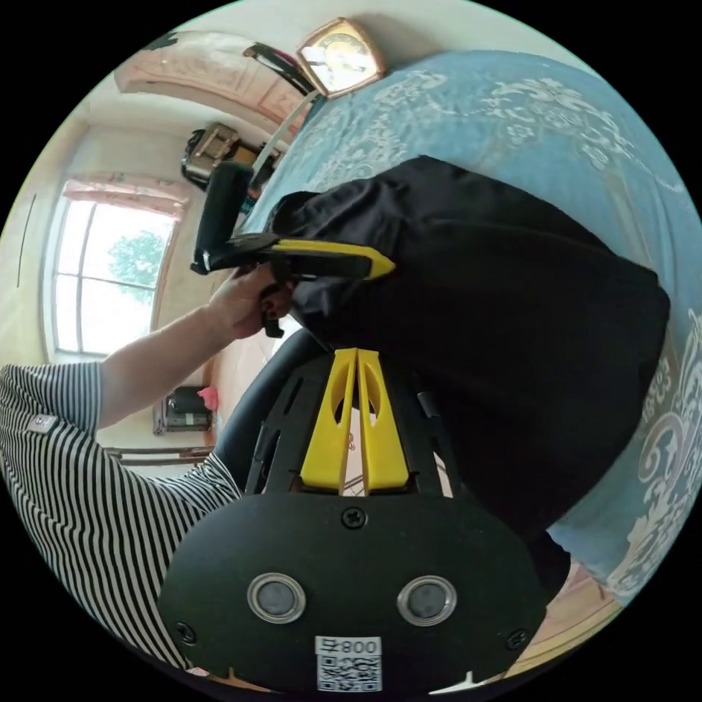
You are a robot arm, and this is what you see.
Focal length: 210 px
From the camera's viewpoint, the closer of the point at x=197, y=378 and the point at x=408, y=458 is the point at x=408, y=458.
From the camera's viewpoint, the closer of the point at x=430, y=232 and the point at x=533, y=295 is the point at x=533, y=295.
From the camera's viewpoint, the closer of the point at x=205, y=487 and the point at x=182, y=398 is the point at x=205, y=487.
Along the camera's viewing axis, the point at x=451, y=262 is 8.1 in out.
In the real scene, the point at x=533, y=295 and the point at x=205, y=487 are separated by 22.3 in, point to point.
Measured point to point, the point at x=182, y=398 and the point at x=408, y=458 are 174.4 in apart.
The Euclidean distance from the point at x=197, y=378 to the point at x=430, y=232 measures 180.5 in.
